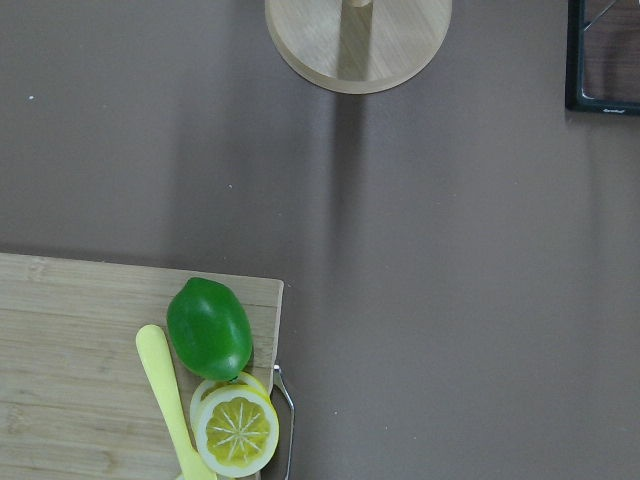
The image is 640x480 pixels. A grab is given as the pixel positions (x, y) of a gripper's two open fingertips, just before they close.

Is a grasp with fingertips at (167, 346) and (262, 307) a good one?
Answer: Yes

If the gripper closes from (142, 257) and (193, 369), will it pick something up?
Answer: No

